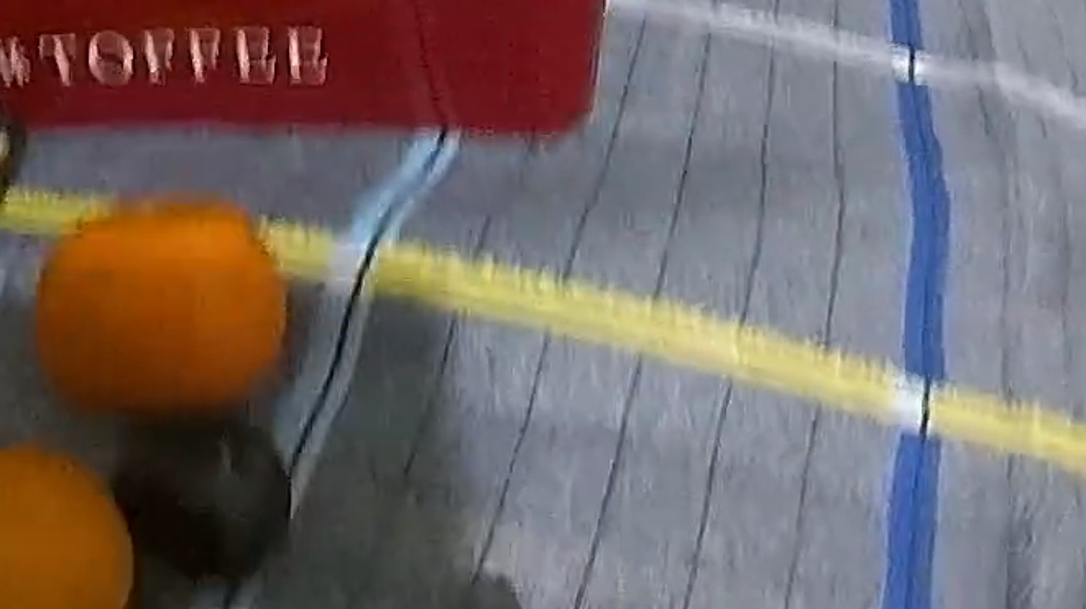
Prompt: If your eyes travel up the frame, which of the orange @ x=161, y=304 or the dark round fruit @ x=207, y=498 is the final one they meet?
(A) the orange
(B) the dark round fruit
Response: A

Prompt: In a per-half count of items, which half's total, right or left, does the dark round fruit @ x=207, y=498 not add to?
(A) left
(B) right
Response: B

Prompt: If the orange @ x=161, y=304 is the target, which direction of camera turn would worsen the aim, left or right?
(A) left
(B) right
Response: B

